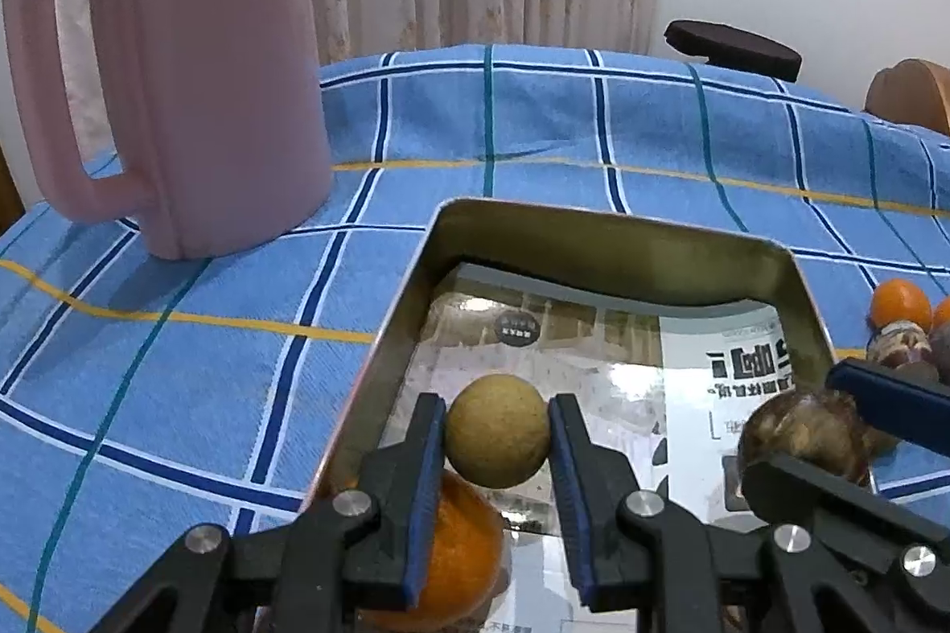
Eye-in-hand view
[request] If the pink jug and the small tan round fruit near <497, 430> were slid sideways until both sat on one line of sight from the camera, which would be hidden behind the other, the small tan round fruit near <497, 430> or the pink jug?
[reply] the pink jug
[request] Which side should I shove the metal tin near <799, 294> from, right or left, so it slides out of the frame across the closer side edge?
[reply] left
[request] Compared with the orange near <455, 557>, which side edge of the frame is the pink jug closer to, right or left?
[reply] left
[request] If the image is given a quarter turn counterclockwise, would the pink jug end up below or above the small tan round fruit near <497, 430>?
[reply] below
